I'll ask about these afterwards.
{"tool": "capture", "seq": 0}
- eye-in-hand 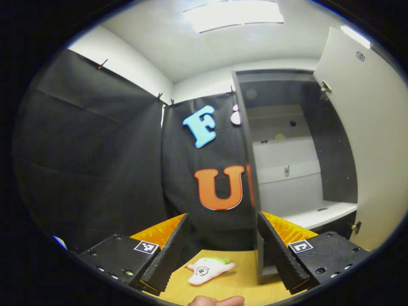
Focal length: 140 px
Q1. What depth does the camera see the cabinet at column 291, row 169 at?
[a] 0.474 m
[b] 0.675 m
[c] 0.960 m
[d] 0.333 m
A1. [a] 0.474 m

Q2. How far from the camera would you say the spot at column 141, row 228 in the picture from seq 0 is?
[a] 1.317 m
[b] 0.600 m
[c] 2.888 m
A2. [b] 0.600 m

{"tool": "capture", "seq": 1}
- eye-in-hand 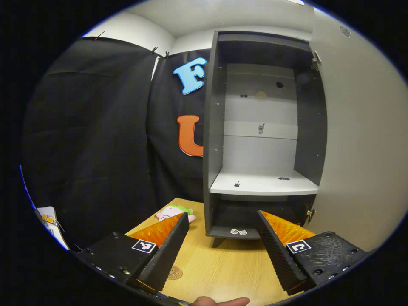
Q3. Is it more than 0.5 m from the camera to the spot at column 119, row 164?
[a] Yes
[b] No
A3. [a] Yes

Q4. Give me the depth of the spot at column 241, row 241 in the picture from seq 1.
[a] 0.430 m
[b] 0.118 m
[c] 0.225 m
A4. [a] 0.430 m

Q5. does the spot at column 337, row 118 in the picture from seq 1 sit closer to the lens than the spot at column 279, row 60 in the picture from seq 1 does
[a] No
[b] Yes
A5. [b] Yes

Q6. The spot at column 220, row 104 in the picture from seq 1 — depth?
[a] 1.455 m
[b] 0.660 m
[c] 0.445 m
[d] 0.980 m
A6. [c] 0.445 m

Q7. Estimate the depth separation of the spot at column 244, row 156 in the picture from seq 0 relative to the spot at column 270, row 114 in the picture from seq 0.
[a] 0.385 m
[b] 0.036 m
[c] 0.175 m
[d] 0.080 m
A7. [c] 0.175 m

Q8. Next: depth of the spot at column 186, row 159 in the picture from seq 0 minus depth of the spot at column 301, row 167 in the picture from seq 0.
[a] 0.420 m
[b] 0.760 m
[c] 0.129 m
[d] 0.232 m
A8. [a] 0.420 m

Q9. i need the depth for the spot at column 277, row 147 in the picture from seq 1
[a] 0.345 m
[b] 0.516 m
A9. [b] 0.516 m

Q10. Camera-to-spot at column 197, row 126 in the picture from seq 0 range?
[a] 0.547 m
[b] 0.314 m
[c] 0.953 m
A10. [c] 0.953 m

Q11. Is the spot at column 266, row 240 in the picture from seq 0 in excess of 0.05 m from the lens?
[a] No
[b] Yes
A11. [b] Yes

